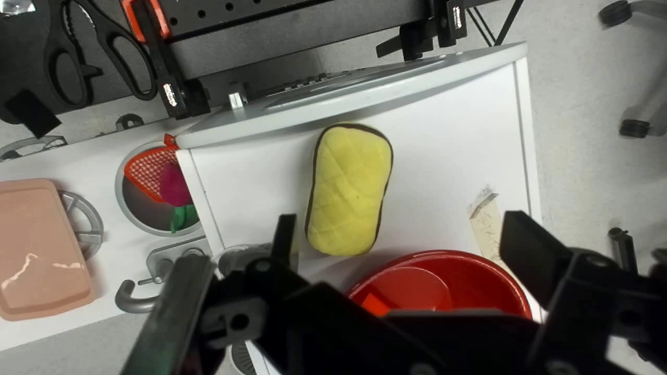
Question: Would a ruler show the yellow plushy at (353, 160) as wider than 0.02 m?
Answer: Yes

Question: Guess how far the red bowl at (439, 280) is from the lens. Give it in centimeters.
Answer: About 30.4 cm.

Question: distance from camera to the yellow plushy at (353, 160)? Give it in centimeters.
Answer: 23.2 cm from the camera.

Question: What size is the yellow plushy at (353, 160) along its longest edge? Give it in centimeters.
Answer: Roughly 8.6 cm.

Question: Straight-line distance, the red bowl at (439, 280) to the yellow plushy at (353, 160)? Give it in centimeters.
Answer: About 13.6 cm.

